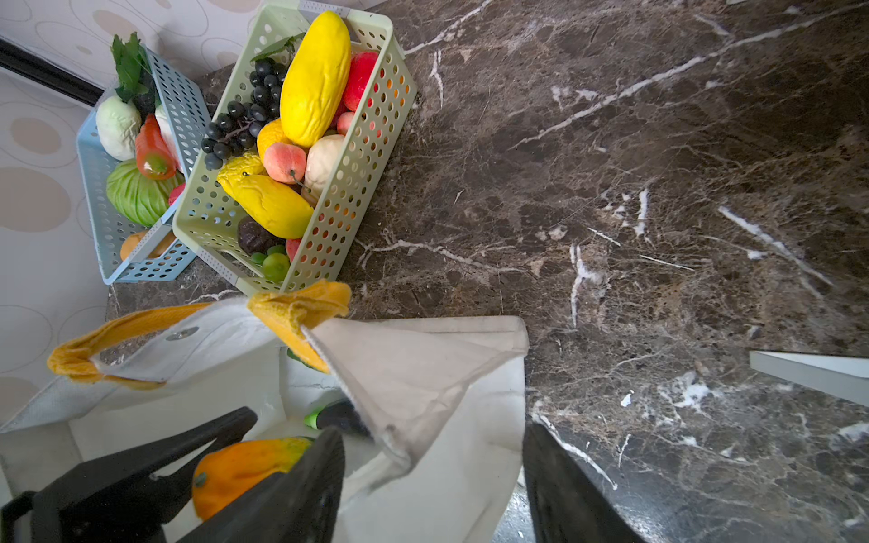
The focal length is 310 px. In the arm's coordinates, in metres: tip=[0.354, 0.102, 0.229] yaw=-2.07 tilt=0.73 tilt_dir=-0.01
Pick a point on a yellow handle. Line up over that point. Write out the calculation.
Yellow handle: pixel (79, 370)
Going straight down, the gripper lands at: (516, 361)
Error right in the image ≈ -0.209 m
Error up in the image ≈ 0.009 m, after correcting for the viewing angle (in raw pixels, the point is below the landing spot)
Image right, in the arm's axes = (cos(yaw), sin(yaw)) = (cos(-2.07), sin(-2.07)) = (-0.479, -0.878)
Image up, in the arm's axes = (-sin(yaw), cos(yaw)) = (0.878, -0.479)
Move = error right × image right + error up × image up = -0.209 × (-0.479, -0.878) + 0.009 × (0.878, -0.479) = (0.108, 0.179) m
New position = tip + move = (0.354, 0.102) + (0.108, 0.179) = (0.462, 0.281) m
Distance to move = √(0.108² + 0.179²) = 0.209 m
Lined up to begin with (within 0.02 m)? 0.209 ≥ 0.02, so no
